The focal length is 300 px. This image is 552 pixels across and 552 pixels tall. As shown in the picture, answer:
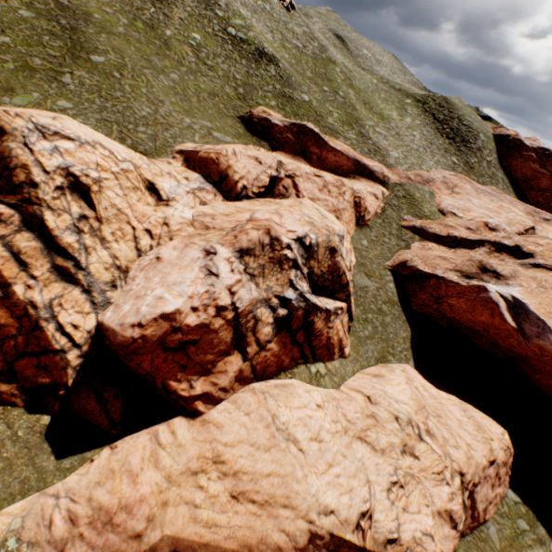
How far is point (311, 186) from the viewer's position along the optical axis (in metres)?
26.7

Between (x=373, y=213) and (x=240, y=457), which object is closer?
(x=240, y=457)

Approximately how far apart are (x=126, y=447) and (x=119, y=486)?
1437 millimetres

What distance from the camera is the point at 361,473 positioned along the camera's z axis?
13998mm

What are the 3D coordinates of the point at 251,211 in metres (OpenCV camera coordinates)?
(-1.68, -4.44, 20.45)

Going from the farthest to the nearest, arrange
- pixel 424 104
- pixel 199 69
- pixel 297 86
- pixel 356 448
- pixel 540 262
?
pixel 424 104 > pixel 297 86 > pixel 199 69 > pixel 540 262 > pixel 356 448

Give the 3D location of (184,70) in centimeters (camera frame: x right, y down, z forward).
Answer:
(-973, -2184, 3184)

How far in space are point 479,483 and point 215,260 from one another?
19475mm

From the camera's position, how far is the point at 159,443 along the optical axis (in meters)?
13.0

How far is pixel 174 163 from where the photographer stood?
23200 millimetres

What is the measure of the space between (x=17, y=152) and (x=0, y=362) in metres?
8.85

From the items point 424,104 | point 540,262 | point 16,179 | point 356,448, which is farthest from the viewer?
point 424,104

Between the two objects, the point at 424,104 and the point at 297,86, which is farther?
the point at 424,104

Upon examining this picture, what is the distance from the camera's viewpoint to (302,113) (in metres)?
36.9

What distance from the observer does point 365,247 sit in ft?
92.8

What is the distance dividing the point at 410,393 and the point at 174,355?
46.9 ft

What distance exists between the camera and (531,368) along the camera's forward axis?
23.2 meters

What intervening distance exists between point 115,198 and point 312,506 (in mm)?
17588

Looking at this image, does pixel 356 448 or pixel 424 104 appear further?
pixel 424 104

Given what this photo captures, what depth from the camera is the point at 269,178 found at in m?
24.7

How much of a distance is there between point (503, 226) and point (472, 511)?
27.8 metres

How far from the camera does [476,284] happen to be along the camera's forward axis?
22011 mm

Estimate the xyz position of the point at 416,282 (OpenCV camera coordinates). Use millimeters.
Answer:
(12538, 619, 26351)
